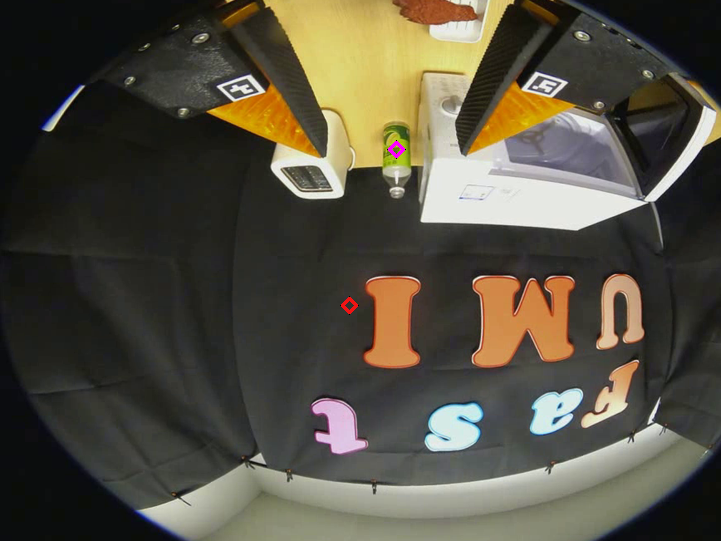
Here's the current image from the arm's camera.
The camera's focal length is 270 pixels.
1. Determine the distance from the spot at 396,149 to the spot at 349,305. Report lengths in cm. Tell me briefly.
Somewhere around 52.2 centimeters.
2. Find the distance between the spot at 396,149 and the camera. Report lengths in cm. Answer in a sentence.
I'd estimate 49.0 centimeters.
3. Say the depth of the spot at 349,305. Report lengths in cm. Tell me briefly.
Roughly 80.9 centimeters.
